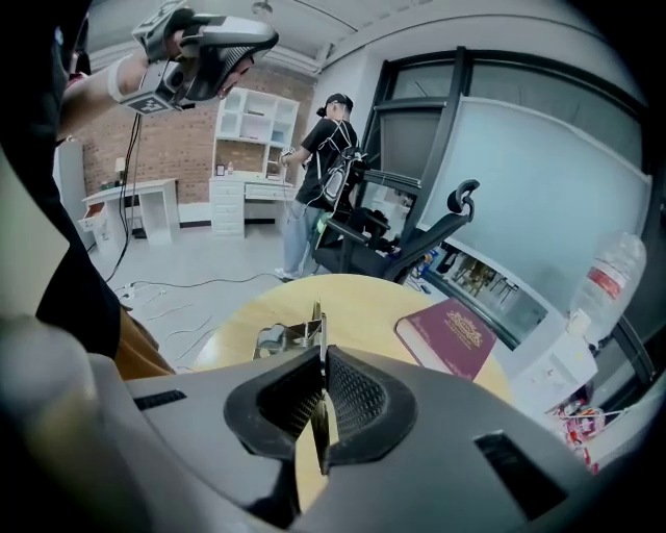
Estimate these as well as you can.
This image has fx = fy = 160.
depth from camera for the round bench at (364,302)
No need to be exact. 32 cm
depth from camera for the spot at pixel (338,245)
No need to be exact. 116 cm
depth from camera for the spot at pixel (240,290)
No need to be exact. 117 cm
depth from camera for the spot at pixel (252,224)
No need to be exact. 231 cm
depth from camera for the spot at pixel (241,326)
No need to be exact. 21 cm
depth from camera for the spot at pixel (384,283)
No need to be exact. 40 cm
